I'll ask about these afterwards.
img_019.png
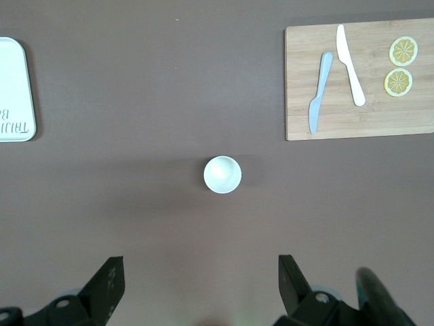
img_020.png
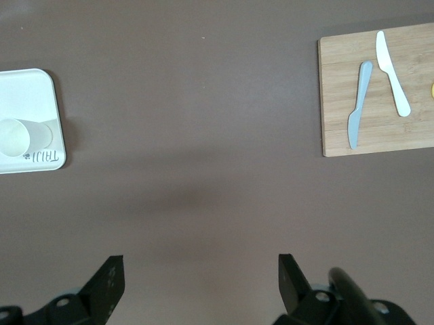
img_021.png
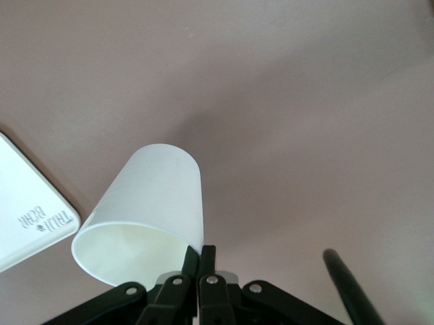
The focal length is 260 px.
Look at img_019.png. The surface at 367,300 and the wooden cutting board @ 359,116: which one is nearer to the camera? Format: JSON {"estimate": "surface at 367,300"}
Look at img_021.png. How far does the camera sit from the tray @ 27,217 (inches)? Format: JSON {"estimate_in": 18.4}
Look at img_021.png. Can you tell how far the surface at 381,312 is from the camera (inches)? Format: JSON {"estimate_in": 19.0}
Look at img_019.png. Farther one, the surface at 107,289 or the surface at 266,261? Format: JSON {"estimate": "surface at 266,261"}
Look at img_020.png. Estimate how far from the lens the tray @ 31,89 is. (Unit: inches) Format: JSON {"estimate_in": 22.3}
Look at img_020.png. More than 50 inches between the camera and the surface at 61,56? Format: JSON {"estimate": false}
